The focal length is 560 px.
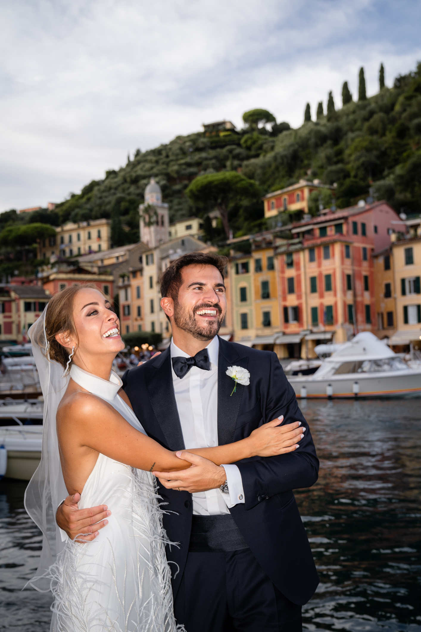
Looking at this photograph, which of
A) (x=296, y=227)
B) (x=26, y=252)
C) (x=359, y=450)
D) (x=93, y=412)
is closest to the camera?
(x=93, y=412)

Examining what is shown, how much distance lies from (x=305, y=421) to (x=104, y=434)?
2.99 feet

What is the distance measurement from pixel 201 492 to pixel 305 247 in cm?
3696

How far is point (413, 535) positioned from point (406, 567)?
1.01 m

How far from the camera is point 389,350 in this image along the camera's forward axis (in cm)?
2409

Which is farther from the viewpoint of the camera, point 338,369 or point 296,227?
point 296,227

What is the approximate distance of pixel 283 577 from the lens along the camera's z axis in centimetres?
236

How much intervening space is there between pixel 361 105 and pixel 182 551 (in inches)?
2696

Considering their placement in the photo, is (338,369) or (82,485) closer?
(82,485)

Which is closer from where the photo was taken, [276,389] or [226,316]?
[276,389]

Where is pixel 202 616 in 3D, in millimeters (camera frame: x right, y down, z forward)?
(-35, 1274, 2357)

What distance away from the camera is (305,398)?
942 inches

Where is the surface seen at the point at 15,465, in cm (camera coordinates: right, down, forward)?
(-374, 286, 1066)

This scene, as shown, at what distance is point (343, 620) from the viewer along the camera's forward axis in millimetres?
4766

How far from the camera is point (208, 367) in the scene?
2.61m

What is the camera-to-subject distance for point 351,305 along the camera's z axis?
123ft

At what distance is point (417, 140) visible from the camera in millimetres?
50125

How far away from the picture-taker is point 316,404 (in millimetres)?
22125

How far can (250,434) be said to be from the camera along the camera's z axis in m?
2.38

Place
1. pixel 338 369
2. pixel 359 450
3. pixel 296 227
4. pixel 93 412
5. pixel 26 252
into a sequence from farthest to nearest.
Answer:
pixel 26 252 → pixel 296 227 → pixel 338 369 → pixel 359 450 → pixel 93 412

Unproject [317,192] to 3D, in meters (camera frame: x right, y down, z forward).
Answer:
(9.41, -10.78, 48.75)

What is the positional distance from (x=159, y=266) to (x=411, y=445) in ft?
126

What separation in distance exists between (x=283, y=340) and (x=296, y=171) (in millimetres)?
29284
